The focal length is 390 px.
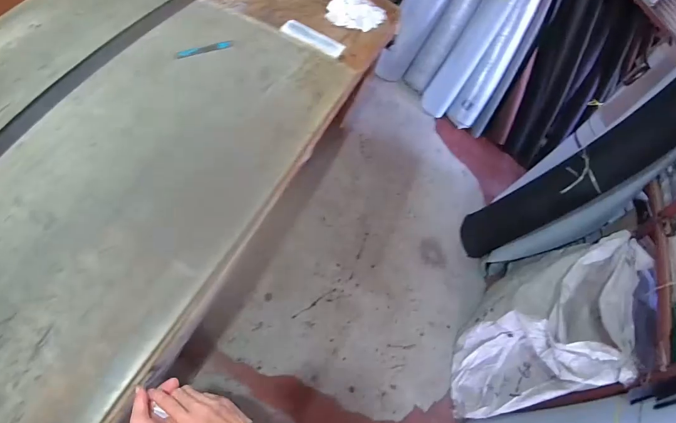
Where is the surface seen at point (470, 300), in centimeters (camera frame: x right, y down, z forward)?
(67.5, 42.6, 180.1)

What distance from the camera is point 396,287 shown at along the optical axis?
66.42 inches

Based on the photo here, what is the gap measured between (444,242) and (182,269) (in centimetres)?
149.6

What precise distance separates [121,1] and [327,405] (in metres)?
1.57

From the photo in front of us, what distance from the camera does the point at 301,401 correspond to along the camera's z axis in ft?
4.35

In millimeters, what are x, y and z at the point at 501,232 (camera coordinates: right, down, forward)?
(820, 96, 1792)

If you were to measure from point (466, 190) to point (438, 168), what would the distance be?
0.20 metres

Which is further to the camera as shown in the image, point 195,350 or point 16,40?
point 195,350

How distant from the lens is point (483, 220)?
1.81 meters

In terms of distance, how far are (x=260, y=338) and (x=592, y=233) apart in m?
1.63

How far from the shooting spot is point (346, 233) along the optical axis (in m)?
1.72

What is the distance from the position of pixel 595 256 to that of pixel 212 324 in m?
1.45

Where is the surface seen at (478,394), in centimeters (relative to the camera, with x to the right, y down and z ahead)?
(63.2, 74.0, 141.7)

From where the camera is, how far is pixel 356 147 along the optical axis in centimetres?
195.5

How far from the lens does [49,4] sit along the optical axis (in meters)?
0.80

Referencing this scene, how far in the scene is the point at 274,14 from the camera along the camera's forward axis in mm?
1029

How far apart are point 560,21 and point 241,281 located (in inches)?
92.77

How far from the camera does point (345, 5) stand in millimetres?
1150

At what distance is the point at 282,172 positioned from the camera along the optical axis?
0.77m
